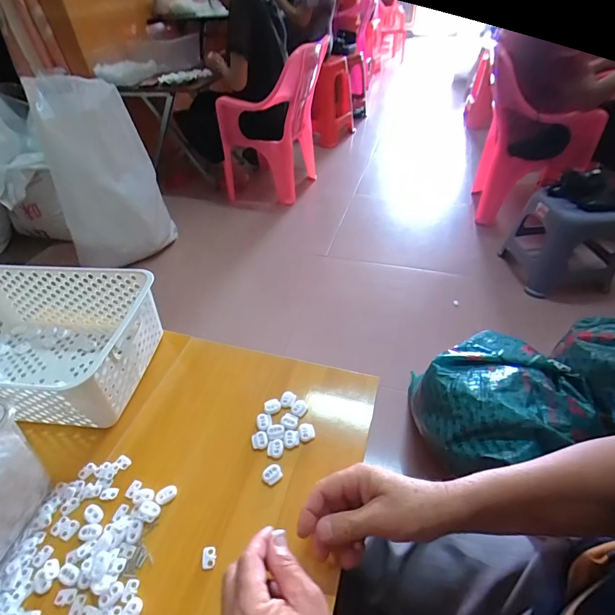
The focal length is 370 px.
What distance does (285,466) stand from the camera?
449 mm

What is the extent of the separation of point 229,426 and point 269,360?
11.0 cm

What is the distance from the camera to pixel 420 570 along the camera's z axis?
0.426 meters

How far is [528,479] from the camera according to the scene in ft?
1.141

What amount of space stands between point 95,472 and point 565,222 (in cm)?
147.4

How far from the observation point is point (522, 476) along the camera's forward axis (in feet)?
1.150

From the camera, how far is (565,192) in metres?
1.249

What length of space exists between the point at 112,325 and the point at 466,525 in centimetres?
55.7

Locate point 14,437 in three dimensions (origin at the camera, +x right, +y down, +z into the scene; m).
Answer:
(-0.289, 0.128, 0.368)

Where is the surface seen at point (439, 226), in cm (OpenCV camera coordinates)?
(60.8, -37.6, 171.9)

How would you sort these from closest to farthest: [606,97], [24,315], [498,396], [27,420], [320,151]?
[27,420], [24,315], [498,396], [606,97], [320,151]

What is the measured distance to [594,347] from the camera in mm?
818

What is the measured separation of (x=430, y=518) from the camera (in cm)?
33.2

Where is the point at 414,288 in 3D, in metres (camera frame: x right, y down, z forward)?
(0.468, -0.084, 1.630)

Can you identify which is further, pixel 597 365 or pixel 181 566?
pixel 597 365

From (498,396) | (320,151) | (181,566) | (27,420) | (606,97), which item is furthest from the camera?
(320,151)

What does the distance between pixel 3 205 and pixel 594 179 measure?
2.206 m

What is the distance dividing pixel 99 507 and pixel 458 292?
151.1 cm

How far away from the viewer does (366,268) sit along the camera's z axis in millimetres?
1626

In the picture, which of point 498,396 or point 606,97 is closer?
point 498,396

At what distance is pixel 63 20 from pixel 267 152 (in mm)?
991

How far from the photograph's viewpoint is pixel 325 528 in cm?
34.3

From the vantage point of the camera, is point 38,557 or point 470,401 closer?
point 38,557
